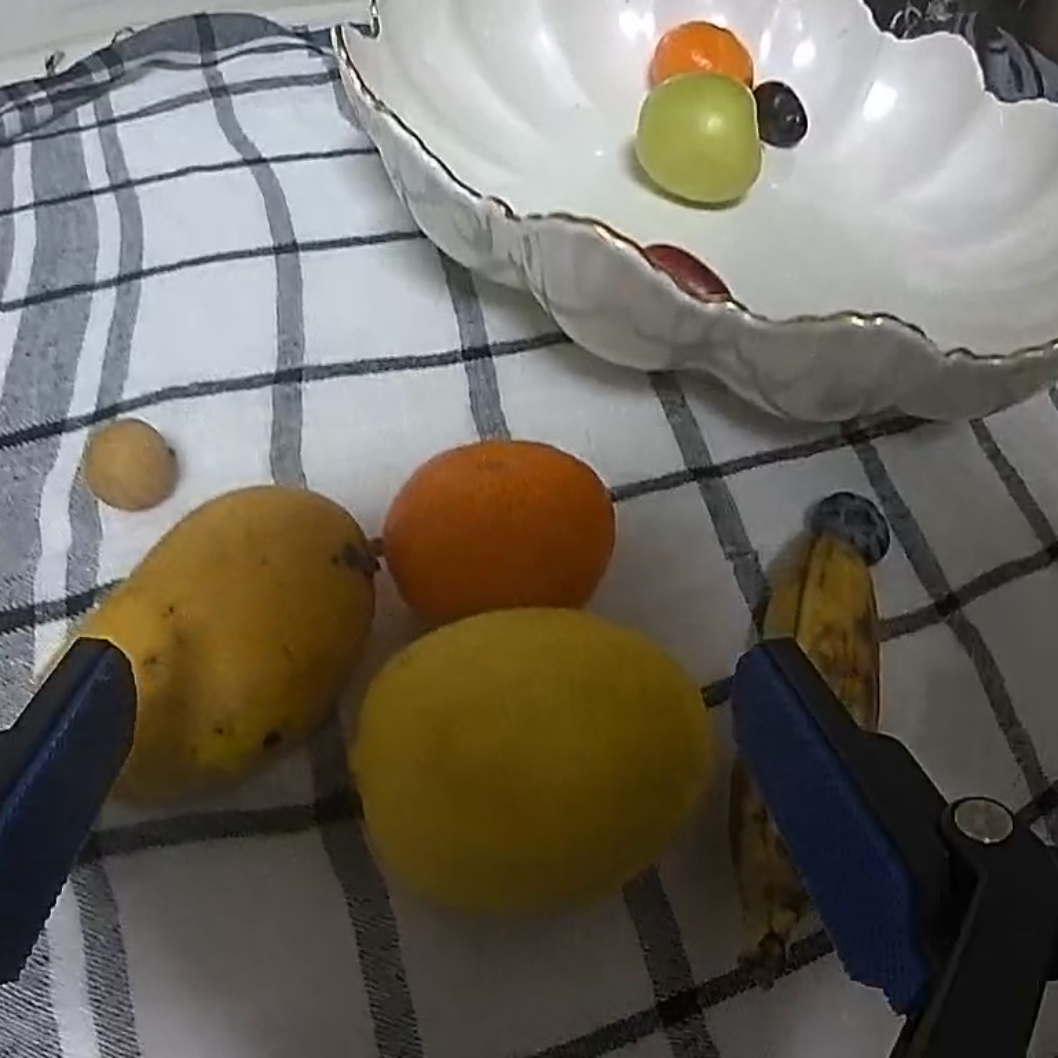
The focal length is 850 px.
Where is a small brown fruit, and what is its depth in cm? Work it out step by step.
Pixel: (130, 461)
Opposite edges: (131, 417), (131, 512)
Apparent size = 512 − 417 = 95 px
Physical size ≈ 2.3 cm
Depth = focal length × physical size ÷ apparent size = 850 × 2.3 ÷ 95 = 20.6 cm
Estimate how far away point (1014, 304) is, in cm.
24.5
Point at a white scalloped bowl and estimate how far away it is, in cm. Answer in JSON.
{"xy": [967, 308], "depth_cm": 25.7}
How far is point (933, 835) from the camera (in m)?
0.066
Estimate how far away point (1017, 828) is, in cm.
6.3
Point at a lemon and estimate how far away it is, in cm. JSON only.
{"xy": [531, 756], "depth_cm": 11.7}
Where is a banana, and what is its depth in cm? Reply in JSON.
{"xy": [838, 612], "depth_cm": 16.3}
